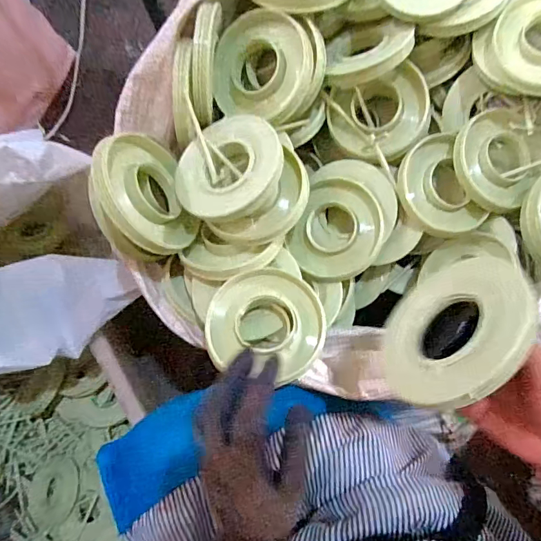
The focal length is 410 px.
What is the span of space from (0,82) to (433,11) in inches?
41.94

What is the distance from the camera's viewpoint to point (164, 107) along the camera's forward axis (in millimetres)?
556

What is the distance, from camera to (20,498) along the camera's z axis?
0.850 metres

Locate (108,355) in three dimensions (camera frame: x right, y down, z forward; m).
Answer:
(-0.250, 0.141, 0.677)

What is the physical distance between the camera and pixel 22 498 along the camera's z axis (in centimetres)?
85.2

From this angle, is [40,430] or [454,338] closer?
[454,338]

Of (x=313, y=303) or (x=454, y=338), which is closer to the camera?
(x=454, y=338)

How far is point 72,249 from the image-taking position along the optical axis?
3.557ft

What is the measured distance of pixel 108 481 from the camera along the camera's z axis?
0.492 metres

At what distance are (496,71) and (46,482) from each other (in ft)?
3.491

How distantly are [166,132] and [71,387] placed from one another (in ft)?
1.863

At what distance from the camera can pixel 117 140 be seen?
46.6 centimetres

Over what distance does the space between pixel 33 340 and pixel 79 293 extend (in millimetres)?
100

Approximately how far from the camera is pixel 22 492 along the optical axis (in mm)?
858

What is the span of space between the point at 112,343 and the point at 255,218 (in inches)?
13.58

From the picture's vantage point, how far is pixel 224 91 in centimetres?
54.9

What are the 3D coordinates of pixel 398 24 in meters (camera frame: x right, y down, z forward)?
(0.162, -0.298, 0.527)

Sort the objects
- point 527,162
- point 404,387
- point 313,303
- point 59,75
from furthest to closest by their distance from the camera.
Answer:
point 59,75 > point 527,162 > point 313,303 > point 404,387

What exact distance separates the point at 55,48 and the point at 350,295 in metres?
1.120

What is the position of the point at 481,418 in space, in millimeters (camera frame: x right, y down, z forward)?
(181, 127, 313)

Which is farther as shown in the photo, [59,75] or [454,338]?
[59,75]

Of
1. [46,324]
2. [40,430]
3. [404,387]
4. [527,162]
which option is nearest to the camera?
[404,387]

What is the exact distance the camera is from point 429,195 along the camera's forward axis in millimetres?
522
